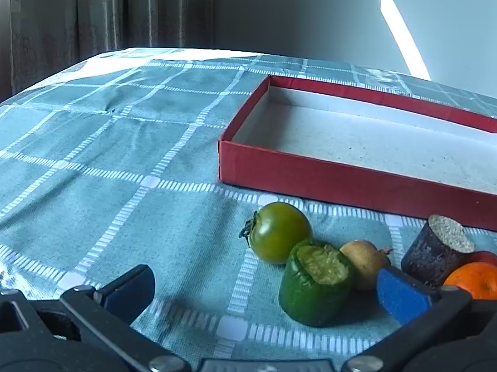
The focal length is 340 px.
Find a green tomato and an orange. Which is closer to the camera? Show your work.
Green tomato: at (277, 227), depth ≈ 17.6 cm
Orange: at (481, 280), depth ≈ 13.9 cm
Comparison: 13.9 < 17.6
Closer to the camera: orange
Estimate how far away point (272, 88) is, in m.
0.383
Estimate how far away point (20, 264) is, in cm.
15.8
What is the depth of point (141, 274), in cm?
12.2
